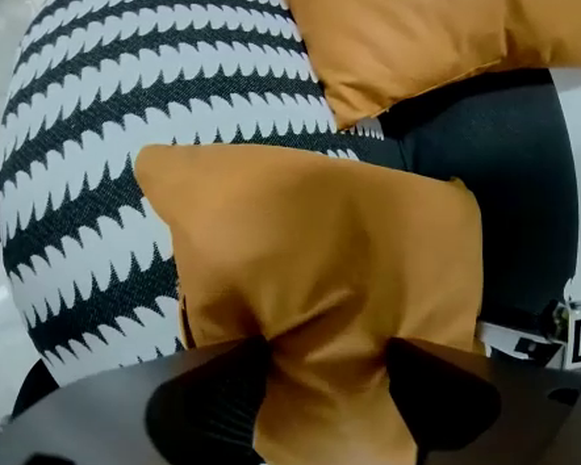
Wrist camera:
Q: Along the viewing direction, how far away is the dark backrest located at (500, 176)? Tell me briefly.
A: I'd say 8.0 in.
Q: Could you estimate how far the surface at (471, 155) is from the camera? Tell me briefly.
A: 9.3 in.
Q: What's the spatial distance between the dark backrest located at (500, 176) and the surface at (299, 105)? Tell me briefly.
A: About 12.6 in.
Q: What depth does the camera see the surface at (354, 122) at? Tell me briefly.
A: Close to 8.5 in.
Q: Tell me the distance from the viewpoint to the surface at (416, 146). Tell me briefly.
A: Around 12.0 in.
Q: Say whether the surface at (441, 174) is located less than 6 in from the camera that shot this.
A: Nope.
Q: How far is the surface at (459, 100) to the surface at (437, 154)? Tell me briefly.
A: roughly 4.0 in
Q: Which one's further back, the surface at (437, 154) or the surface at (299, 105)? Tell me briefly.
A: The surface at (437, 154), it's more distant.
